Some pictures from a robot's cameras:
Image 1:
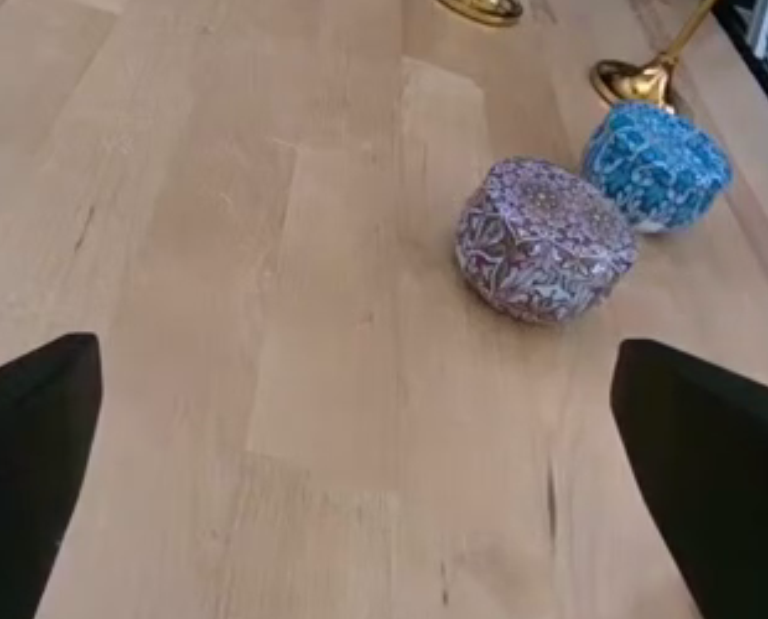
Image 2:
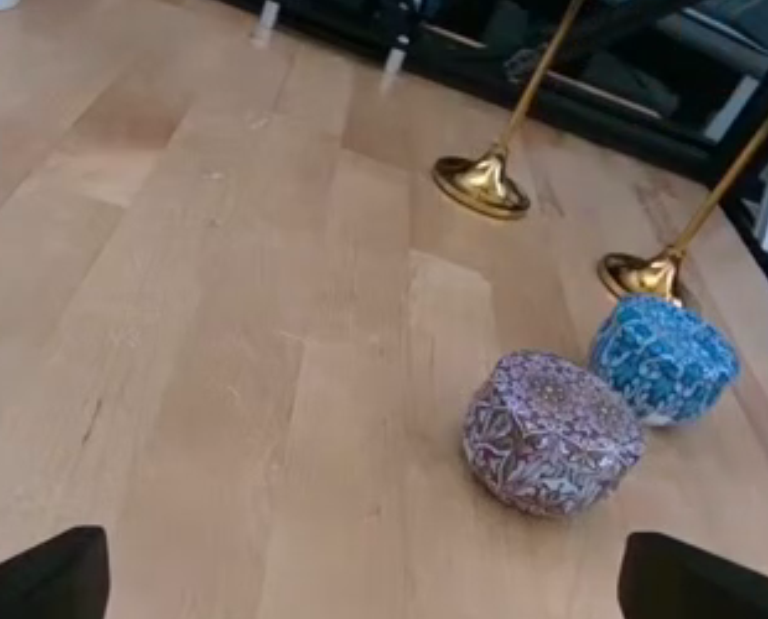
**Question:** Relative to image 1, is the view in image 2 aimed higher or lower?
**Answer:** higher

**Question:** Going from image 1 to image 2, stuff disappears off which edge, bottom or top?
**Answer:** bottom

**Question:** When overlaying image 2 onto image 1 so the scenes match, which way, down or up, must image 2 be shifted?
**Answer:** up

